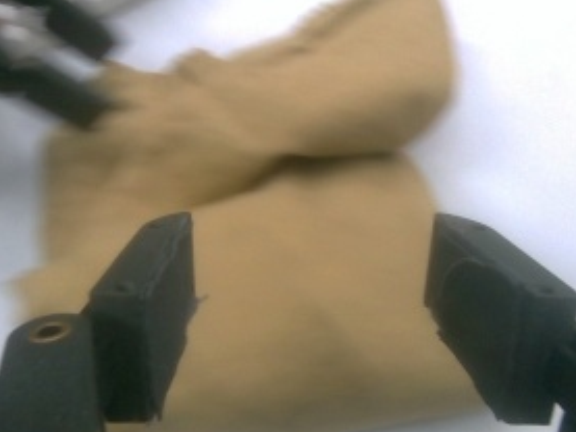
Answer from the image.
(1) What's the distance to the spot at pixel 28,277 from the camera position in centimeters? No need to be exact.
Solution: 21 cm.
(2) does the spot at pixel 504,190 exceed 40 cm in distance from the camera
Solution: no
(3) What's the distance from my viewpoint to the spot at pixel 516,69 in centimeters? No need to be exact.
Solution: 28 cm or so.
